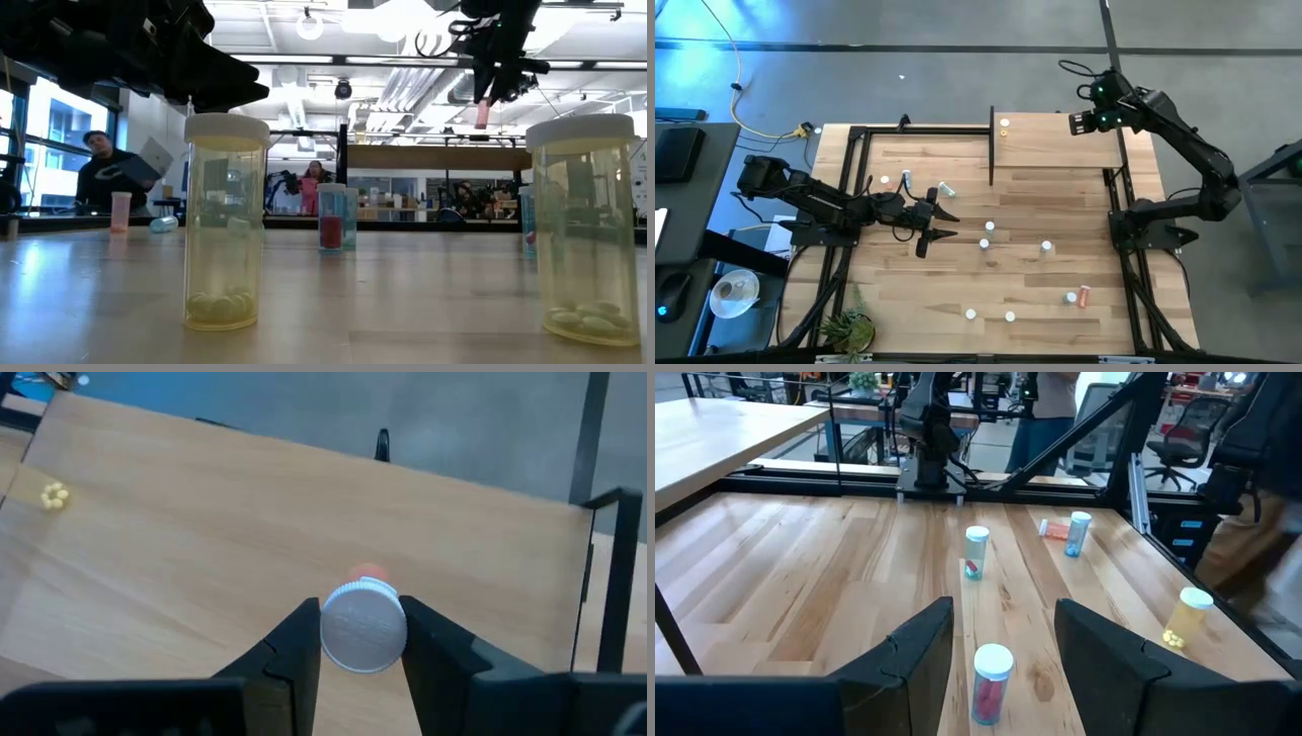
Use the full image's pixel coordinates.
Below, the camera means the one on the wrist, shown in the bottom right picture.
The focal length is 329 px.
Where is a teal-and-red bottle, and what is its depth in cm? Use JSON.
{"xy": [977, 552], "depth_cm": 38.5}
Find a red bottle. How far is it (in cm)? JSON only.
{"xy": [992, 683], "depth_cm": 21.8}
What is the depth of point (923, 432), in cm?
53.4
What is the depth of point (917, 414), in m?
0.518
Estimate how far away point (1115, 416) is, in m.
0.565
